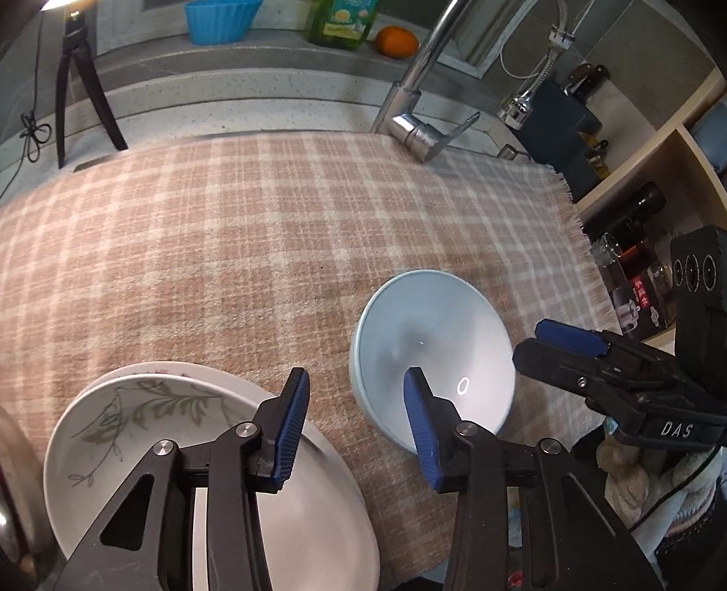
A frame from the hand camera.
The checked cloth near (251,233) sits 20 cm from the camera.
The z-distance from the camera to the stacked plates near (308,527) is 11 cm.
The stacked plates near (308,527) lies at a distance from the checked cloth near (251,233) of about 19 cm.
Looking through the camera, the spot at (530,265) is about 31 cm away.
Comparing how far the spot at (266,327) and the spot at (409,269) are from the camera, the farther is the spot at (409,269).
